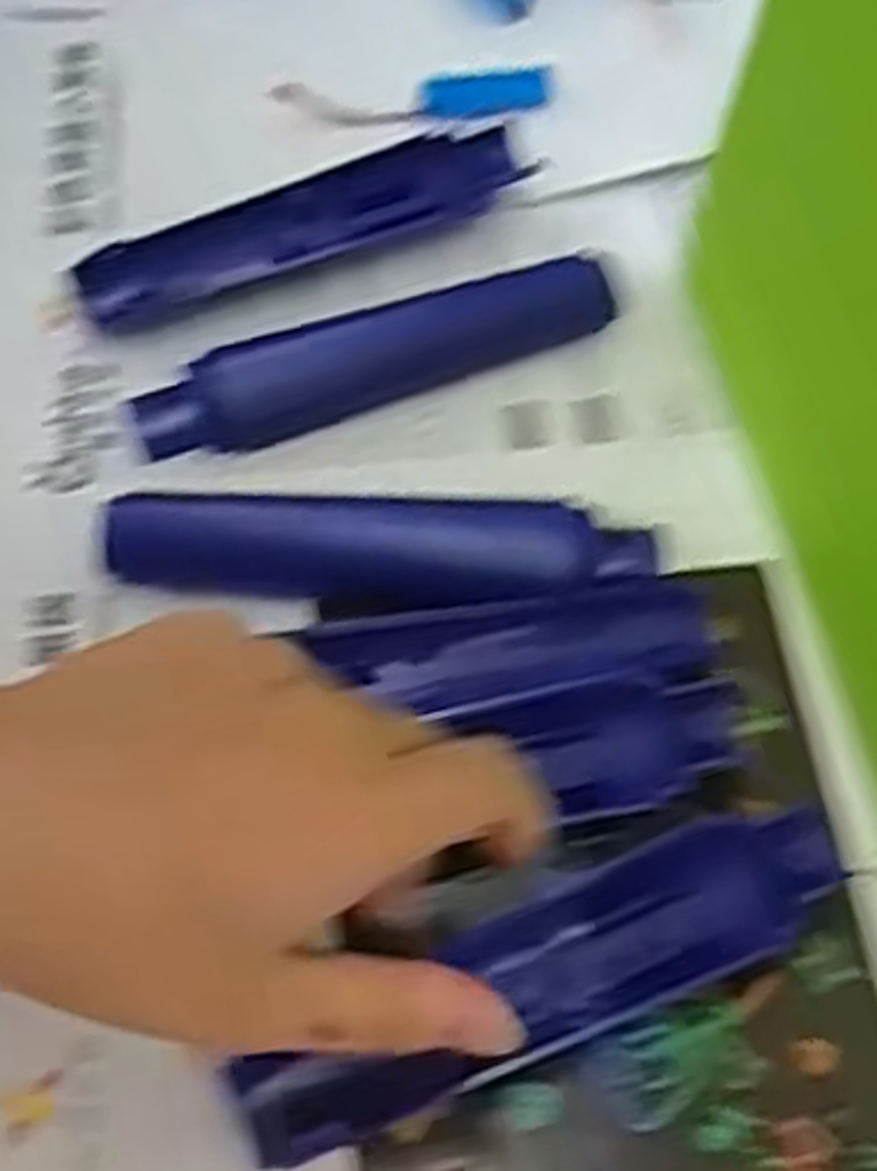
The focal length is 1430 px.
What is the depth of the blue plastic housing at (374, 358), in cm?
47.2
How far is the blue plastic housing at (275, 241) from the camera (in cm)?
51.2
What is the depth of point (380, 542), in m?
0.428
